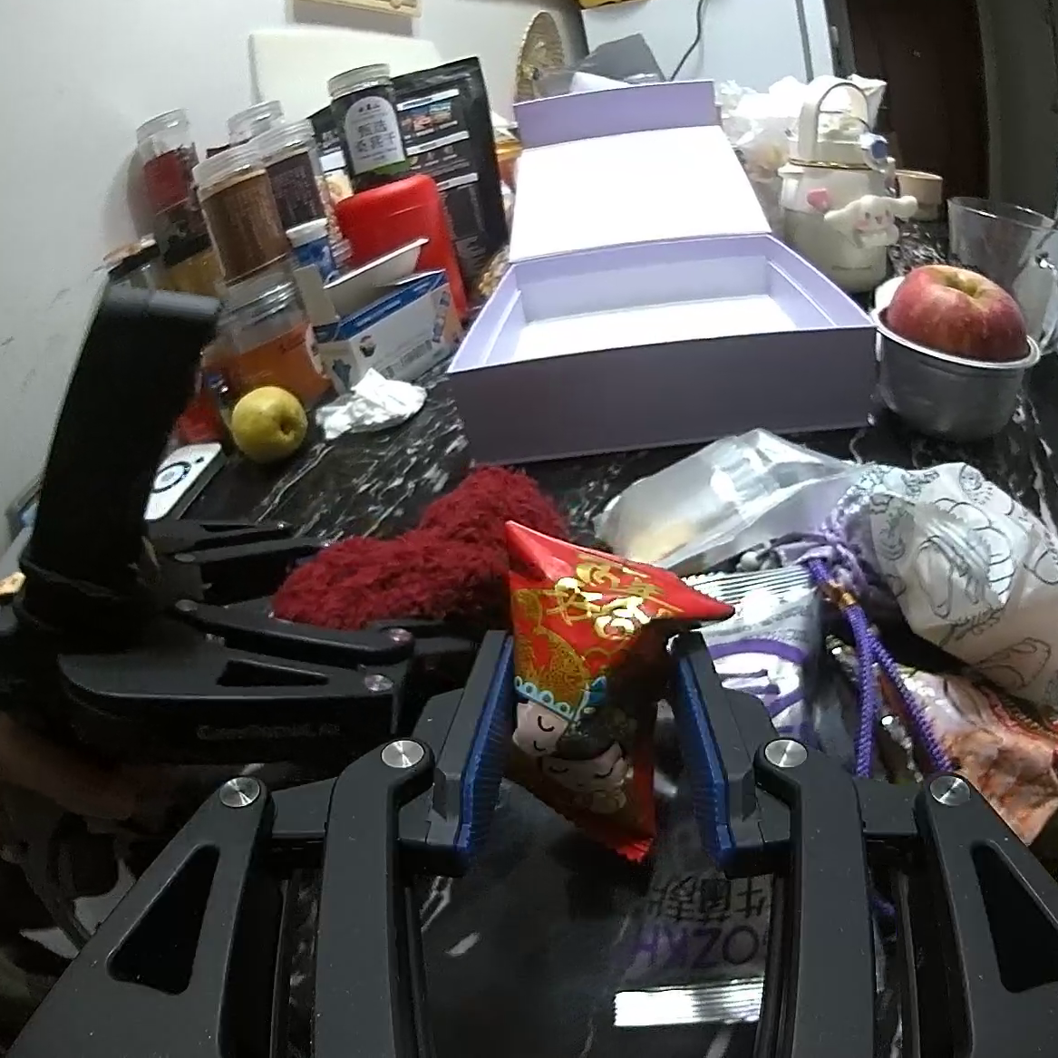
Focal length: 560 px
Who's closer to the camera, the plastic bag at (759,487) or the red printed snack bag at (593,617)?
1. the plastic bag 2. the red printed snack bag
2
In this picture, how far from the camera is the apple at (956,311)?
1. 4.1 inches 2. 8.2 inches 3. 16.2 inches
2
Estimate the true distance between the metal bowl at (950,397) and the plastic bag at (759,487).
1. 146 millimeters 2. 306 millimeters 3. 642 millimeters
1
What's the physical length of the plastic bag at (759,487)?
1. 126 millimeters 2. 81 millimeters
2
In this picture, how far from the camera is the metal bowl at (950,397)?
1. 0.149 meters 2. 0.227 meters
2
